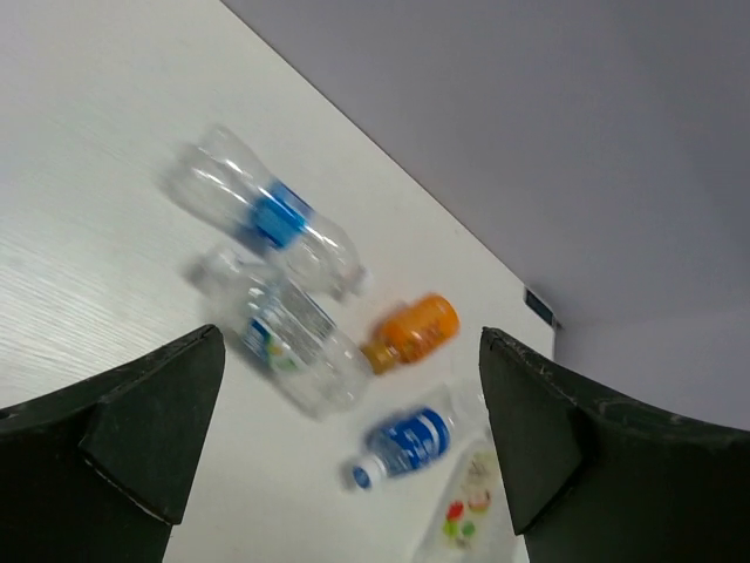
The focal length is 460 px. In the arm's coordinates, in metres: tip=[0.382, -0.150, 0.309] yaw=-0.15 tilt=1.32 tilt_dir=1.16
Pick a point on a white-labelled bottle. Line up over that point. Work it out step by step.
White-labelled bottle: at (290, 351)
Going straight down, the gripper lands at: (94, 395)
Offset right in the image ~ 0.135 m
Offset up in the image ~ 0.044 m
Image right, in the arm's axes = (cos(yaw), sin(yaw)) = (cos(-0.15), sin(-0.15)) = (0.989, -0.149)
Image up, in the arm's axes = (-sin(yaw), cos(yaw)) = (0.149, 0.989)
Move = offset right * image right + offset up * image up = 0.135 * (0.989, -0.149) + 0.044 * (0.149, 0.989) = (0.140, 0.023) m
New position = tip + move = (0.382, -0.150) + (0.140, 0.023) = (0.522, -0.127) m
Distance to move = sqrt(0.140**2 + 0.023**2) = 0.142 m
Lined up before the move (within 0.02 m)? 0.142 >= 0.02, so no
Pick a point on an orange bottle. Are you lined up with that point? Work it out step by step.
Orange bottle: at (420, 327)
Going straight down, the gripper lands at: (94, 395)
Offset right in the image ~ 0.304 m
Offset up in the image ~ 0.092 m
Image right, in the arm's axes = (cos(yaw), sin(yaw)) = (cos(-0.15), sin(-0.15)) = (0.989, -0.149)
Image up, in the arm's axes = (-sin(yaw), cos(yaw)) = (0.149, 0.989)
Move = offset right * image right + offset up * image up = 0.304 * (0.989, -0.149) + 0.092 * (0.149, 0.989) = (0.314, 0.046) m
New position = tip + move = (0.382, -0.150) + (0.314, 0.046) = (0.696, -0.104) m
Distance to move = sqrt(0.314**2 + 0.046**2) = 0.317 m
Lined up (within 0.02 m)? 0.317 >= 0.02, so no
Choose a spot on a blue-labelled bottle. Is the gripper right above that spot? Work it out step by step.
Blue-labelled bottle: at (415, 436)
Going straight down, the gripper lands at: (94, 395)
Offset right in the image ~ 0.303 m
Offset up in the image ~ -0.027 m
Image right, in the arm's axes = (cos(yaw), sin(yaw)) = (cos(-0.15), sin(-0.15)) = (0.989, -0.149)
Image up, in the arm's axes = (-sin(yaw), cos(yaw)) = (0.149, 0.989)
Move = offset right * image right + offset up * image up = 0.303 * (0.989, -0.149) + (-0.027) * (0.149, 0.989) = (0.296, -0.072) m
New position = tip + move = (0.382, -0.150) + (0.296, -0.072) = (0.678, -0.222) m
Distance to move = sqrt(0.296**2 + (-0.072)**2) = 0.305 m
Lined up (within 0.02 m)? 0.305 >= 0.02, so no
